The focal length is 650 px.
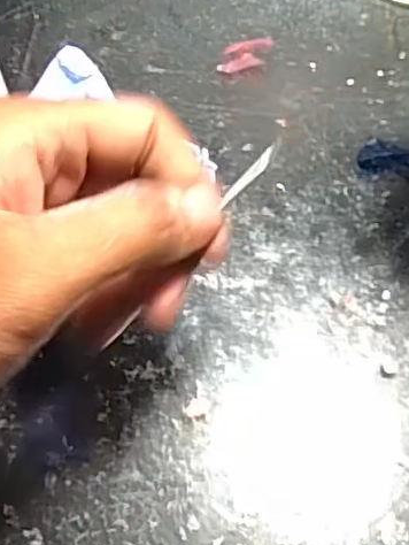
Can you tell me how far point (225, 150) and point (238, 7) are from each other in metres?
0.108

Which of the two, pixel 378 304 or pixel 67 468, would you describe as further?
pixel 378 304

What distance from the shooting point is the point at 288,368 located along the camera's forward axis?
25.5 centimetres

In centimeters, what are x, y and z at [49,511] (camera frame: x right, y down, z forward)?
(-5.4, 8.4, 23.1)

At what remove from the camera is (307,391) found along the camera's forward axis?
251 millimetres

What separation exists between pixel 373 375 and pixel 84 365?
11.3 cm

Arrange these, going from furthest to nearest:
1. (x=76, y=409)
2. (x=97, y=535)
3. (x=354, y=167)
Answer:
(x=354, y=167), (x=76, y=409), (x=97, y=535)

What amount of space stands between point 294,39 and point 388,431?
21.8cm

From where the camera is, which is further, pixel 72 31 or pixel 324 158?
pixel 72 31

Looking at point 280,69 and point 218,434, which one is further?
point 280,69

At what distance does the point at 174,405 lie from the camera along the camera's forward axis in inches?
9.77

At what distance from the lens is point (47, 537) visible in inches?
8.94

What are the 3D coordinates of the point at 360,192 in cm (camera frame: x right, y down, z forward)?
(7.1, -3.7, 29.6)

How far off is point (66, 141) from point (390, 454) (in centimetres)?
15.9

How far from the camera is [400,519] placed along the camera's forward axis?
22.6 cm

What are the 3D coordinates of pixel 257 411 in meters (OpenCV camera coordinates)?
(0.020, 0.052, 0.247)

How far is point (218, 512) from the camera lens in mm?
229

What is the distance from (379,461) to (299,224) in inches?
4.16

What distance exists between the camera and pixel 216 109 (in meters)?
0.326

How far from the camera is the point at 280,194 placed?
0.296 meters

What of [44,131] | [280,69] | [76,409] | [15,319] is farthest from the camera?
[280,69]

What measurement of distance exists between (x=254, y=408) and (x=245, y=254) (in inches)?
2.67

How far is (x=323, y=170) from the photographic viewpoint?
30.3 centimetres
